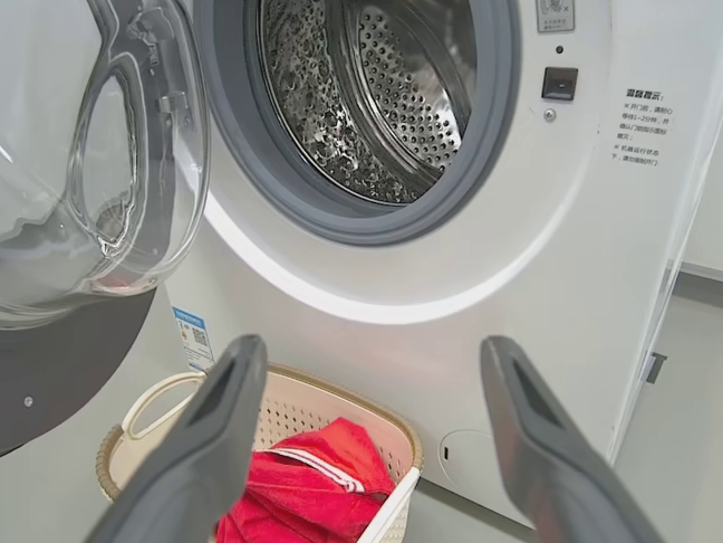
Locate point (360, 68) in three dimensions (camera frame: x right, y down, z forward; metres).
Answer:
(-0.001, -0.176, 0.509)

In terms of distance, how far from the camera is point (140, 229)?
38.3 cm

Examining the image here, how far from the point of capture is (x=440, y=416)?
53.5 cm

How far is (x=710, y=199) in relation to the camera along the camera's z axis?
2.880ft

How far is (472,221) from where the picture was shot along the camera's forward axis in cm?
45.8

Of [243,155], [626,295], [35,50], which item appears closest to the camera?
[35,50]

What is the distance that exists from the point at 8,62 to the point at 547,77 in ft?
1.07

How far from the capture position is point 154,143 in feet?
1.31

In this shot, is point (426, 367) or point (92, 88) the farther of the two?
point (426, 367)

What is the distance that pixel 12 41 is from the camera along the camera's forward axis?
30.1 cm

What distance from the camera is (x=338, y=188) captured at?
22.05 inches

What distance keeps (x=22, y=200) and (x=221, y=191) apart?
0.30m

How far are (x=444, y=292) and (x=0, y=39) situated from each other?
1.176 ft

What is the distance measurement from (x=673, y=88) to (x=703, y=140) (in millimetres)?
37

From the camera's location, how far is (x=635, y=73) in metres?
0.35

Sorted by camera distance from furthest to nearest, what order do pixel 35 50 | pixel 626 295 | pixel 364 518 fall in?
1. pixel 364 518
2. pixel 626 295
3. pixel 35 50

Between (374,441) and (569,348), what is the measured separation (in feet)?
0.72

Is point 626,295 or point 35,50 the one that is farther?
point 626,295

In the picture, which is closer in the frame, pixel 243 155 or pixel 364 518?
pixel 364 518

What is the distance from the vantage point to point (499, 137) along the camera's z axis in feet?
1.39

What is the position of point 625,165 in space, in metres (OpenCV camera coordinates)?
(0.170, -0.067, 0.366)

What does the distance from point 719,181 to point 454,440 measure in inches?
25.03

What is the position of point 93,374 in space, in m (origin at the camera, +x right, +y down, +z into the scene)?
(-0.207, 0.079, 0.410)
